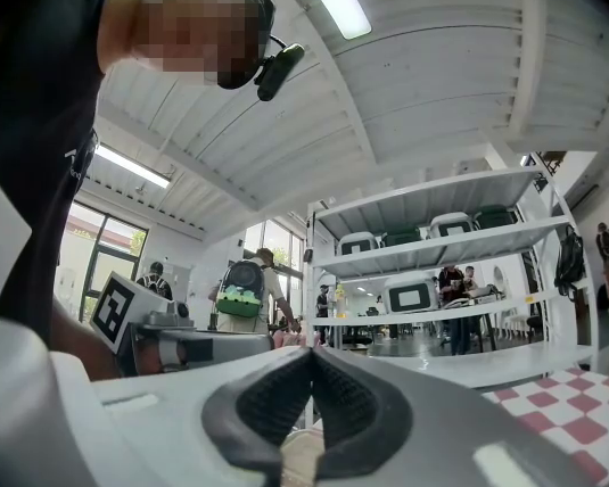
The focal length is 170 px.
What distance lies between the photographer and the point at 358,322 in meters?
0.961

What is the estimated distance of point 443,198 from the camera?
1128 mm

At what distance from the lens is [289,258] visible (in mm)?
7279

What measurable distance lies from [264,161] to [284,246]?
5076mm

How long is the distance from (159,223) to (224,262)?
74.72 inches

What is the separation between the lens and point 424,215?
1379 mm

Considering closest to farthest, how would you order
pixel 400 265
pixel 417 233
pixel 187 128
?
pixel 417 233
pixel 400 265
pixel 187 128

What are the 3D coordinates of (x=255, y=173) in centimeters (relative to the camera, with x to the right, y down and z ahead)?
(-72.3, -104.1, 244.5)

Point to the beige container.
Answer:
(298, 464)

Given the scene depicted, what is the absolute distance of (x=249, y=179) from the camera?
254.9cm

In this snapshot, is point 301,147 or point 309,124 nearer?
point 309,124

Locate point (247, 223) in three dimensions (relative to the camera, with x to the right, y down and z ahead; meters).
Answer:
(-1.083, -0.388, 3.213)

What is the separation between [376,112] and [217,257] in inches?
177.54

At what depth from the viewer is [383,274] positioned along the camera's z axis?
1.597m

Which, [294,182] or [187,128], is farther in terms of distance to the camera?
[294,182]

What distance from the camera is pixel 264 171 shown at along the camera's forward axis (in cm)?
240.7

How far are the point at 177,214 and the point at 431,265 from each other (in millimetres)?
4508

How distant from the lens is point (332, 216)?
1495mm
